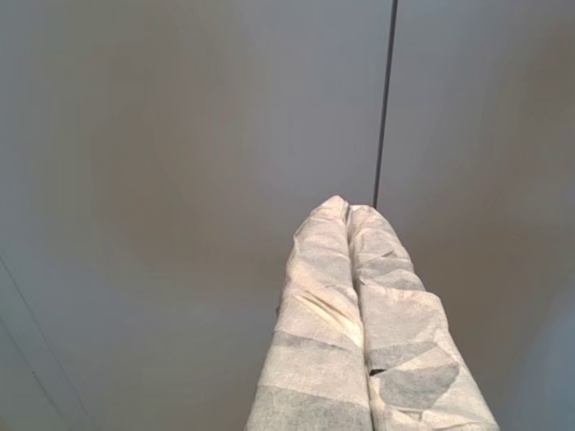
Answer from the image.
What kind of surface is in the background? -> A smooth, plain grey surface
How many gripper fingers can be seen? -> There are two gripper fingers.
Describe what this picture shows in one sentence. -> Two gripper fingers wrapped in pale, wrinkled tape are held together in front of a plain, smooth grey surface with a thin dark line running down it.
Let me know the depth of the point at (145,154). Round it. -> 63 cm
Which one is closer up, the point at (249,231) or the point at (40,43)? -> The point at (40,43)
If I'm looking through this camera, how far away is the point at (145,242)? Round it. -> 73 cm
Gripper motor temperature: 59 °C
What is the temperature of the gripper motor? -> 59 °C
Measured from the camera, is the point at (49,246) farther than the point at (231,430)? Reply YES or NO. -> NO
